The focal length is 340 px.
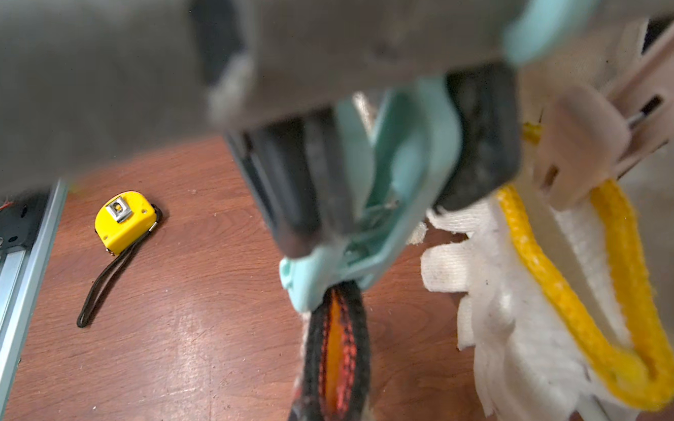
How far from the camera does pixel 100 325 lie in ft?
1.07

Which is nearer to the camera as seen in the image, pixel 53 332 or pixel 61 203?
pixel 53 332

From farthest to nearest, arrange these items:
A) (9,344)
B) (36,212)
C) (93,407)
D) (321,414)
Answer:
(36,212), (9,344), (93,407), (321,414)

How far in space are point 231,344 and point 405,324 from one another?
0.15 metres

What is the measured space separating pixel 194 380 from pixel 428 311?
0.678ft

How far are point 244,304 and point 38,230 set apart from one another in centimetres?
28.2

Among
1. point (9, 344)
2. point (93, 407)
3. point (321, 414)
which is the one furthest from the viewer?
point (9, 344)

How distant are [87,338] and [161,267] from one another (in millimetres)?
87

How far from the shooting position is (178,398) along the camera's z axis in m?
0.28

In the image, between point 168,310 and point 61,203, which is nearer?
point 168,310

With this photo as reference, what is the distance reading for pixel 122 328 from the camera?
0.32m

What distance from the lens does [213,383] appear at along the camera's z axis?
28.6cm

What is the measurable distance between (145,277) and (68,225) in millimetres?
136

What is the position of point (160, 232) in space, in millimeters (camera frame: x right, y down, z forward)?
(-196, 22, 371)

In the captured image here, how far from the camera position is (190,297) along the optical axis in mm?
328

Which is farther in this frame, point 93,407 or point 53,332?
point 53,332

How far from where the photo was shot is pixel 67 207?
405 millimetres

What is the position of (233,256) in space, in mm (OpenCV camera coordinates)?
(-106, 43, 344)

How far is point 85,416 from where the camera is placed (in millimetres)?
286

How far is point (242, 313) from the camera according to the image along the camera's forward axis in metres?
0.31

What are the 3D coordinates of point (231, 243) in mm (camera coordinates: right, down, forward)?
(-110, 32, 352)

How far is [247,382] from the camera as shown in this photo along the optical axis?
0.928ft

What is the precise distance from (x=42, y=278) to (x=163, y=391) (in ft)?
0.65
